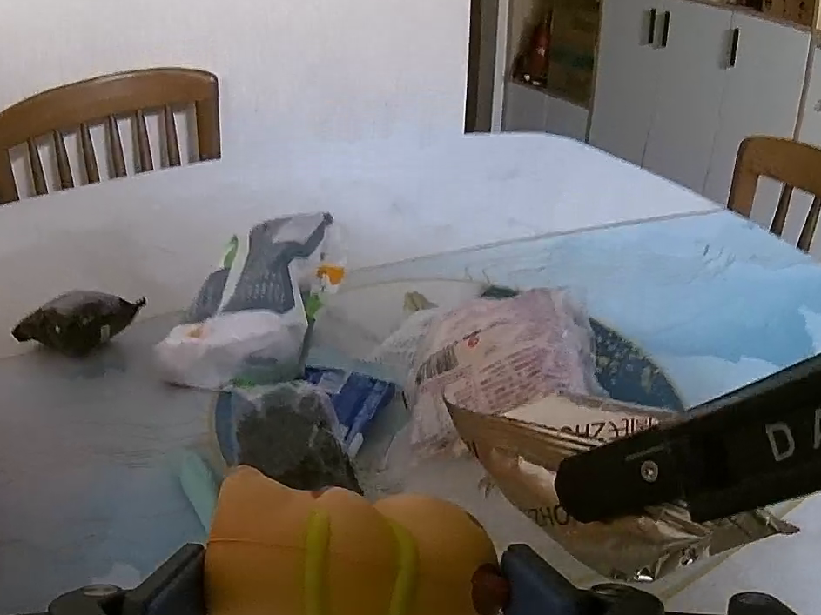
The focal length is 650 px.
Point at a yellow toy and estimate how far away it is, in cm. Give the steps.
Location: (347, 572)
Endpoints: (205, 560), (472, 605)
Apparent size = sqrt((472 - 205)^2 + (605 - 560)^2) = 271 px
Physical size: about 5.9 cm
Distance from the camera = focal length * physical size / apparent size = 650 * 5.9 / 271 = 14.2 cm
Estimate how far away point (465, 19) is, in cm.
127.2
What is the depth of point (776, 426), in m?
0.09
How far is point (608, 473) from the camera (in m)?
0.15
